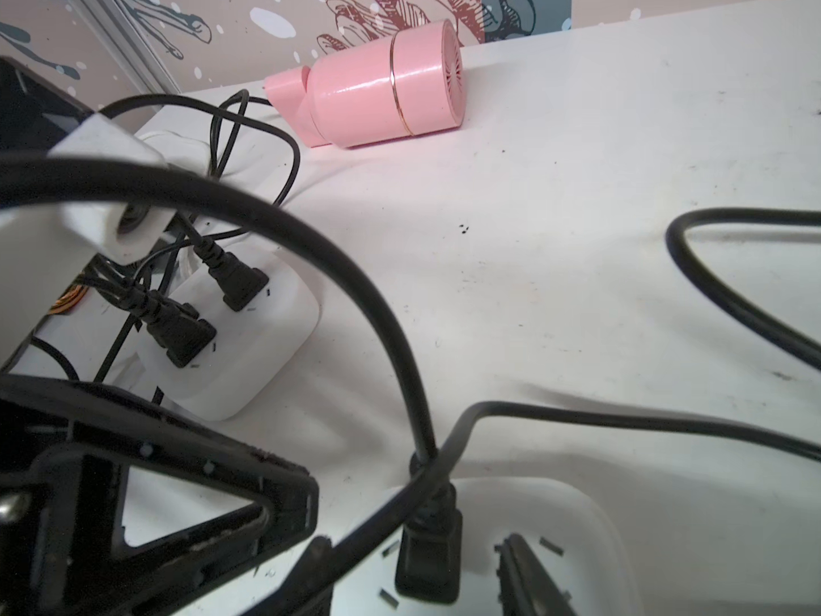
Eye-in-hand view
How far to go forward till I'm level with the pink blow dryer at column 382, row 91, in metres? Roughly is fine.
The pink blow dryer at column 382, row 91 is 0.27 metres ahead.
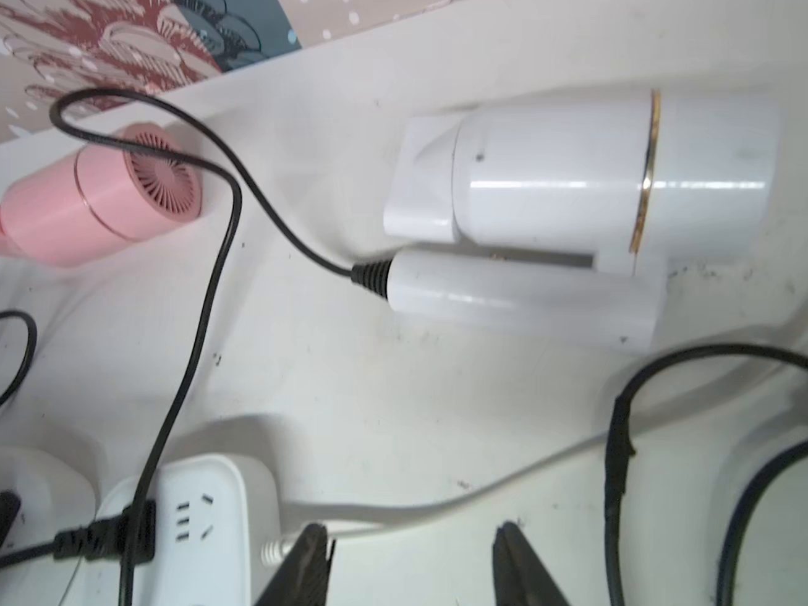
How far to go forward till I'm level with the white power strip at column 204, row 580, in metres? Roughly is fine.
The white power strip at column 204, row 580 is 0.06 metres ahead.
